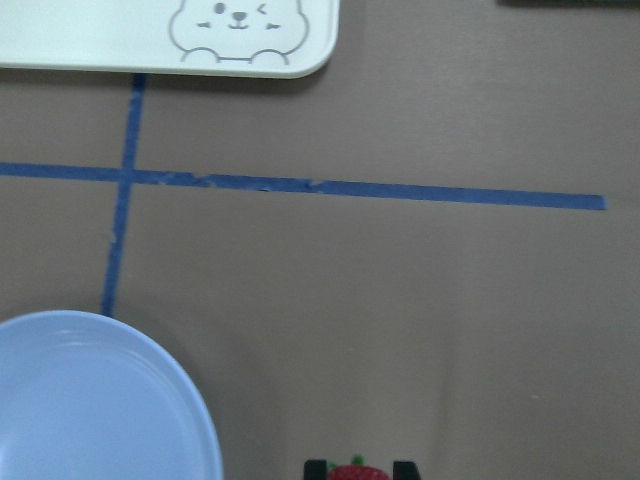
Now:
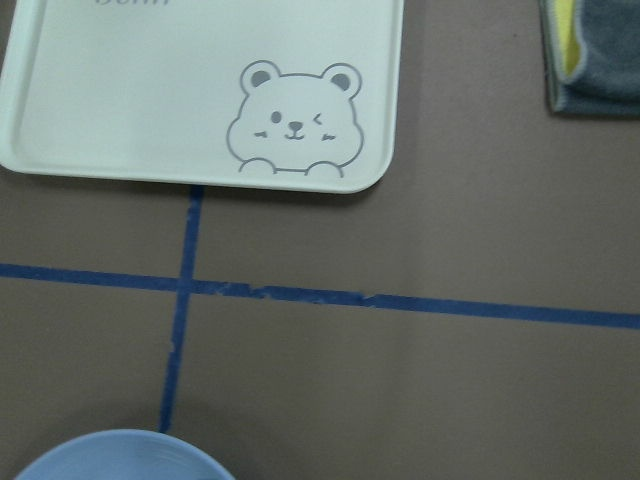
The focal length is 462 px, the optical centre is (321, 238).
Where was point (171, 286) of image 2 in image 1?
[112, 176]
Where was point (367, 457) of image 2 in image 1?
[314, 340]
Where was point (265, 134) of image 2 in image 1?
[208, 24]
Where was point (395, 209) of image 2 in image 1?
[342, 96]
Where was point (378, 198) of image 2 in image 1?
[324, 86]
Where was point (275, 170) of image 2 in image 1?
[219, 59]
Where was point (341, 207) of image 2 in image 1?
[287, 95]
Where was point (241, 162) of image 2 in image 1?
[184, 52]
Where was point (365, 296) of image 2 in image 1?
[313, 183]
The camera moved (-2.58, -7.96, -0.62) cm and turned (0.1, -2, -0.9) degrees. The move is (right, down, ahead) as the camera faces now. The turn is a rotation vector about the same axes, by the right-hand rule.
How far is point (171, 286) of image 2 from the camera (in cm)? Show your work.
In image 1: (112, 176)
Lens distortion: small
With the camera's turn undone = (112, 176) rotated by (-0.1, 2, 0.9) degrees = (132, 175)
Disparity in y = 175 - 286 = -111 px
Pixels from centre = 175 - 238 = -63 px
Depth = (focal length · move down - pixels from centre · move ahead) / disparity = (462 · (-7.96) - (-63) · (-0.62)) / (-111) = (-3677.52 - 39.06) / (-111) = -3716.58 / (-111) = 33.5 cm
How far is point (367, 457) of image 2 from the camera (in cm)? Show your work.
In image 1: (314, 340)
Lens distortion: small
With the camera's turn undone = (314, 340) rotated by (-0.1, 2, 0.9) degrees = (329, 341)
Disparity in y = 341 - 457 = -116 px
Pixels from centre = 341 - 238 = 103 px
Depth = (focal length · move down - pixels from centre · move ahead) / disparity = (462 · (-7.96) - 103 · (-0.62)) / (-116) = (-3677.52 - (-63.86)) / (-116) = -3613.66 / (-116) = 31.2 cm
